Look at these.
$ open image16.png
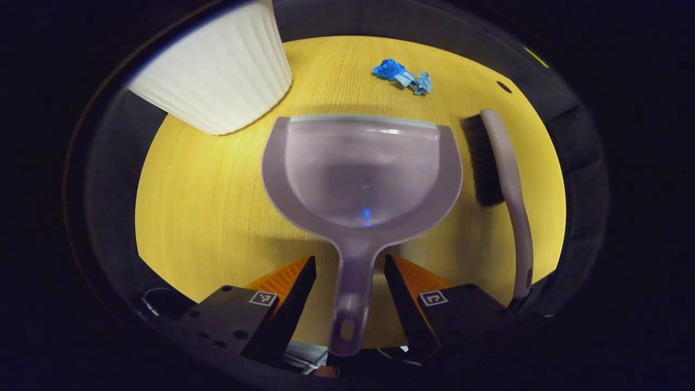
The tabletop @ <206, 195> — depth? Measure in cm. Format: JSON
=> {"result_cm": 18.8}
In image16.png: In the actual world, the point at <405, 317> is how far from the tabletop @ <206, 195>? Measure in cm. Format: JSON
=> {"result_cm": 27.2}
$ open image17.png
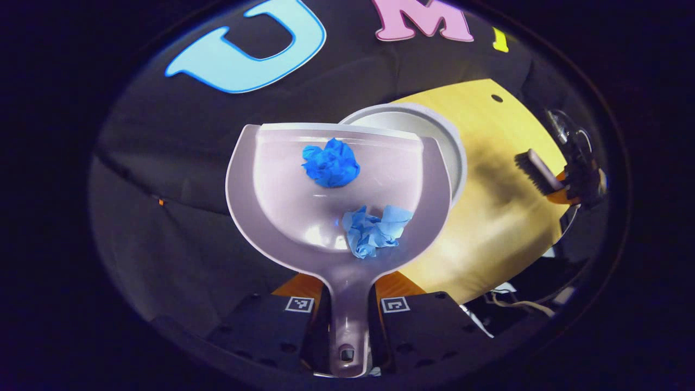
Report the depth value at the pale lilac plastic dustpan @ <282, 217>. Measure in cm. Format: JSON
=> {"result_cm": 14.6}
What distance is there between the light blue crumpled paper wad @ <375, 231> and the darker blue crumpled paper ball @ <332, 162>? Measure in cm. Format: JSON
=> {"result_cm": 7.7}
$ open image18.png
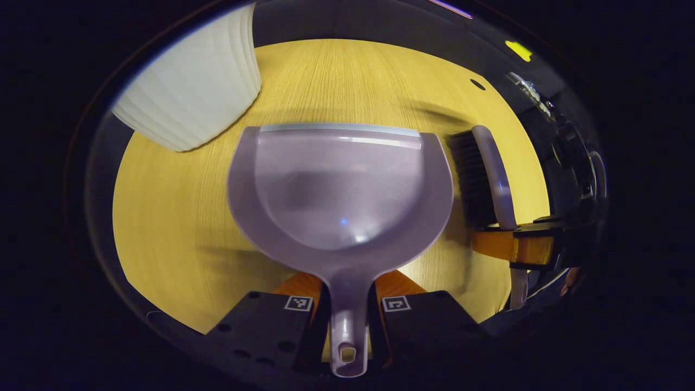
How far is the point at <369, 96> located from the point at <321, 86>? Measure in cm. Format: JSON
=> {"result_cm": 6.6}
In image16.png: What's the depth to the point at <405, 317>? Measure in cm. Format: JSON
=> {"result_cm": 7.5}
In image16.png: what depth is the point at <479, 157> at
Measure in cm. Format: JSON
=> {"result_cm": 17.6}
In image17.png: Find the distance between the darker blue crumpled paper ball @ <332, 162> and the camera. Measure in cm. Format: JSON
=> {"result_cm": 15.0}
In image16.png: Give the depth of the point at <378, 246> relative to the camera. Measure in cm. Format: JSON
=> {"result_cm": 13.5}
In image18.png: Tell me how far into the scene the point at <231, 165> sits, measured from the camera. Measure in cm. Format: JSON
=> {"result_cm": 12.2}
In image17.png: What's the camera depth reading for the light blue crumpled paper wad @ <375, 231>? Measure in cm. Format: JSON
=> {"result_cm": 14.1}
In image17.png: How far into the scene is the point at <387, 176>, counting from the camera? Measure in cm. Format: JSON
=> {"result_cm": 16.5}
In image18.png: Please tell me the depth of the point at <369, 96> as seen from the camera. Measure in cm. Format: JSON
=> {"result_cm": 19.0}
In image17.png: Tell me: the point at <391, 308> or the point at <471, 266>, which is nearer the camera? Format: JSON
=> {"result": "point at <391, 308>"}
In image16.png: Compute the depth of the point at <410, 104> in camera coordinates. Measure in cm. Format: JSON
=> {"result_cm": 20.1}
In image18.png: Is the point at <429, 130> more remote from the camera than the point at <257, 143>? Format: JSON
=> {"result": true}
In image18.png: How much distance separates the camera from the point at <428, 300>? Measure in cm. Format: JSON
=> {"result_cm": 6.9}
